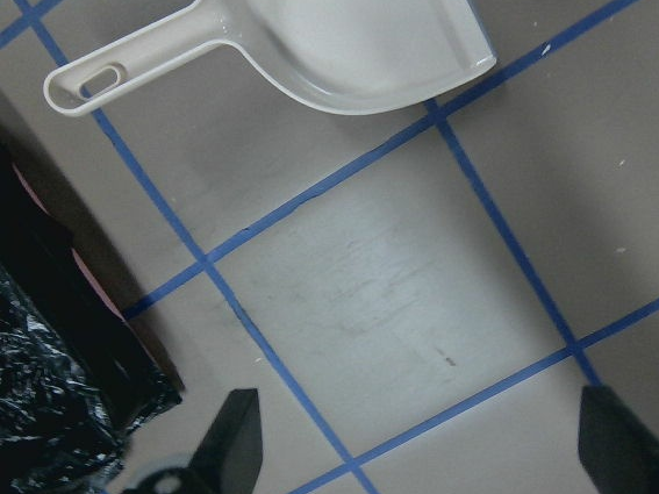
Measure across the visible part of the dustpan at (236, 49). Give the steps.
Actual span ~ 27.8 cm
Edge pixels: (96, 50), (492, 49)
Apparent span = sqrt((492 - 96)**2 + (50 - 49)**2) = 396 px
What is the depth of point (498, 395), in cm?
50.1
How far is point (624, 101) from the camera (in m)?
0.431
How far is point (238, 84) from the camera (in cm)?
44.4
